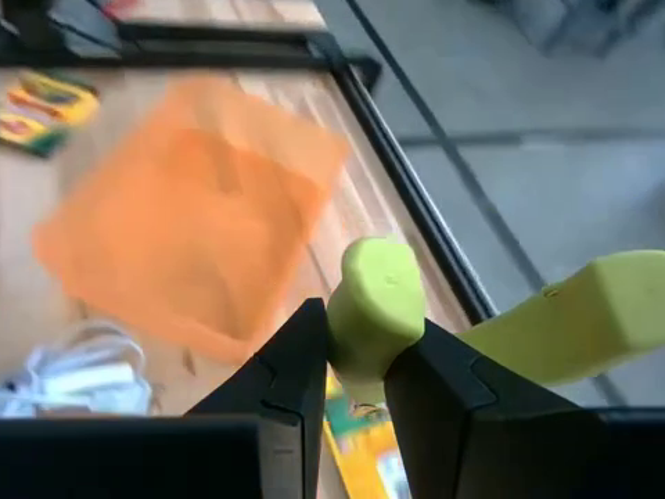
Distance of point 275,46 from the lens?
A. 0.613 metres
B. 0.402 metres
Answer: A.
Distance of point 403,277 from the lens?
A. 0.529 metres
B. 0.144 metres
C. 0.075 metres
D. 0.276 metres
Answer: C.
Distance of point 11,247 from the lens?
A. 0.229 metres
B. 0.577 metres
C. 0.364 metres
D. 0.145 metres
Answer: C.
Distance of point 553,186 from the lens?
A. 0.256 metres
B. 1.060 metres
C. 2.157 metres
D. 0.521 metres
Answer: C.
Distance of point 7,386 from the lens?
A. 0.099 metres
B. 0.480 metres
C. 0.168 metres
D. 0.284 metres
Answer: D.
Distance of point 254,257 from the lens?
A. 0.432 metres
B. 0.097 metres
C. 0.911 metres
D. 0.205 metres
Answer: A.
